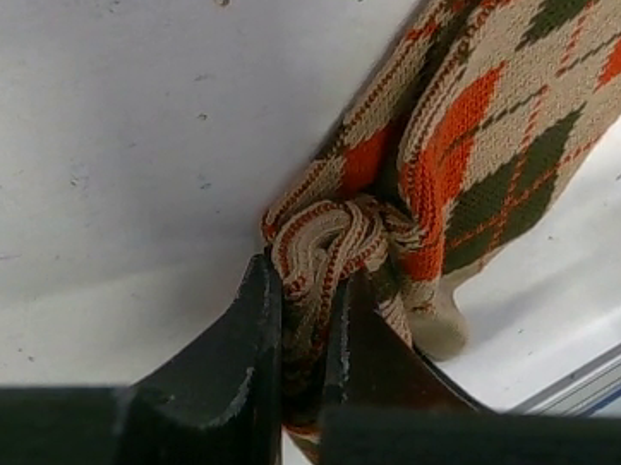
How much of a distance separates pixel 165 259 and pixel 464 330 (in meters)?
0.092

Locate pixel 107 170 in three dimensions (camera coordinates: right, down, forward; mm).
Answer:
(-36, -11, 120)

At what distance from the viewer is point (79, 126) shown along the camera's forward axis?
11.1 cm

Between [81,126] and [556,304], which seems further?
[556,304]

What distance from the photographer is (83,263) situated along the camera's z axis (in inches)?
5.26

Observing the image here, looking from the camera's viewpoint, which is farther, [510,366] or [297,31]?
[510,366]

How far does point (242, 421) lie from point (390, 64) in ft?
0.281

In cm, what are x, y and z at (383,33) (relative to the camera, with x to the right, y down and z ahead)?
(1.4, -3.8, 12.7)

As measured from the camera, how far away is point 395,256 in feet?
0.499

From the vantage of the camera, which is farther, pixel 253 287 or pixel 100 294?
pixel 100 294

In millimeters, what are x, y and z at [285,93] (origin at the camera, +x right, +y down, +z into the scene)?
(-5, -26, 127)

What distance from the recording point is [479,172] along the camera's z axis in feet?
0.520

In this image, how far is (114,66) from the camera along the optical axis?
0.348 feet

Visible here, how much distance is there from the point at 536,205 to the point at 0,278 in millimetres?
130

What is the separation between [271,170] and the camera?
0.140 metres

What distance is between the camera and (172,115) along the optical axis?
118mm

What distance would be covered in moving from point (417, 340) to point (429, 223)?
49 mm

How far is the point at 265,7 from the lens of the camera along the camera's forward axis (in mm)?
111

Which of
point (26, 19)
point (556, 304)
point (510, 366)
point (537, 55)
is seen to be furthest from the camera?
point (510, 366)

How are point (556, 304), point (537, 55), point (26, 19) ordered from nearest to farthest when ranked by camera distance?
point (26, 19) → point (537, 55) → point (556, 304)

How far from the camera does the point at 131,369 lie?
0.167 meters

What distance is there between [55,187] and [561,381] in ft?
1.056

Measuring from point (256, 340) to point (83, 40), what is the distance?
0.051m
